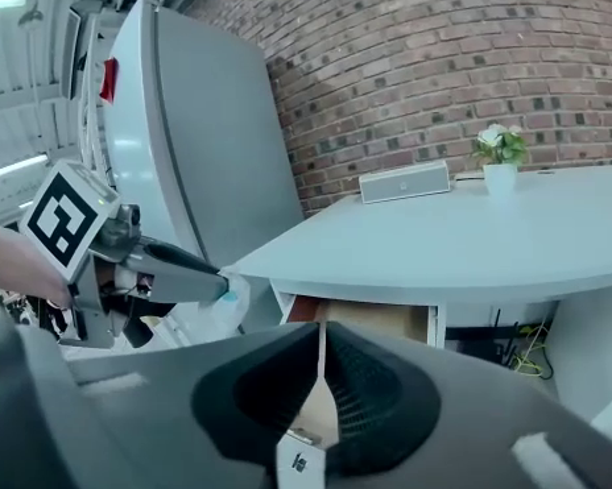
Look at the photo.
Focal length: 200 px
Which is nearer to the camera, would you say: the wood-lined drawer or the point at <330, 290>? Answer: The point at <330, 290>.
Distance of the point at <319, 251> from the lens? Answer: 32.4 cm.
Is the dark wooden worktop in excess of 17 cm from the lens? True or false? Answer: This photo doesn't show any dark wooden worktop.
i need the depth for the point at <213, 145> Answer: 49.8 cm.
